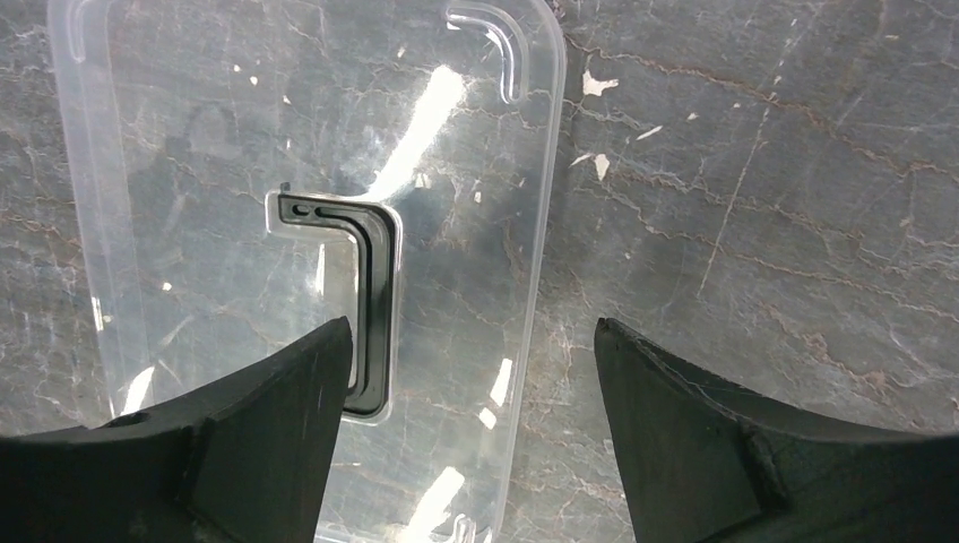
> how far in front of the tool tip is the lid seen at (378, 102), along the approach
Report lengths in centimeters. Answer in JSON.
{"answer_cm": 6.9}
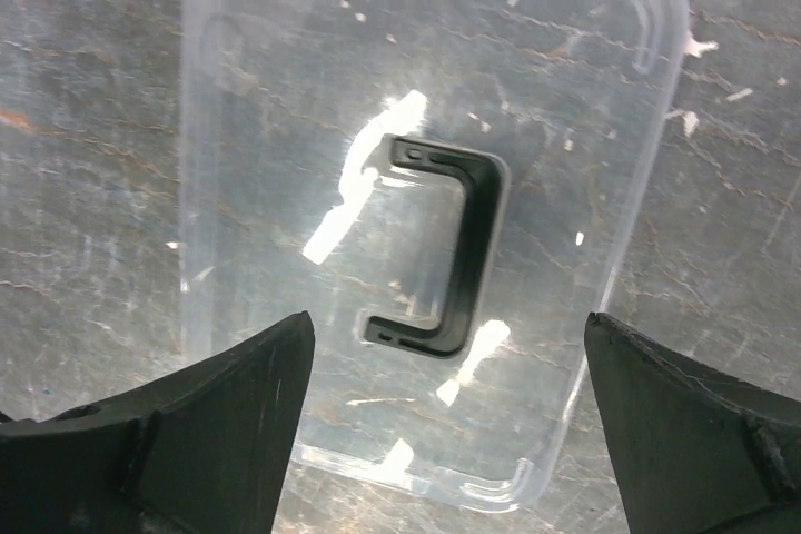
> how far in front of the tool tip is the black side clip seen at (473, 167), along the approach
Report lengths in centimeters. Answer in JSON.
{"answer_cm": 6.6}
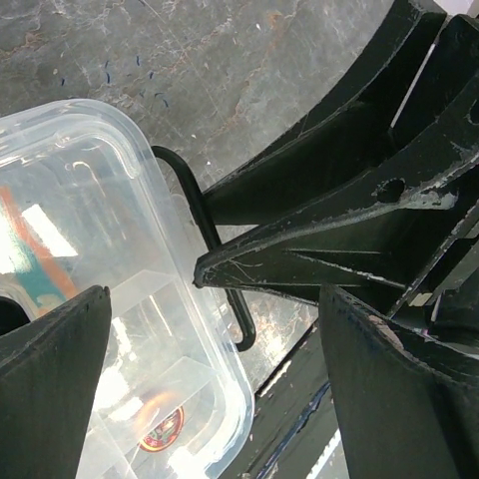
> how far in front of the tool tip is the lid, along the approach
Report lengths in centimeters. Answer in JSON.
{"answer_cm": 9.4}
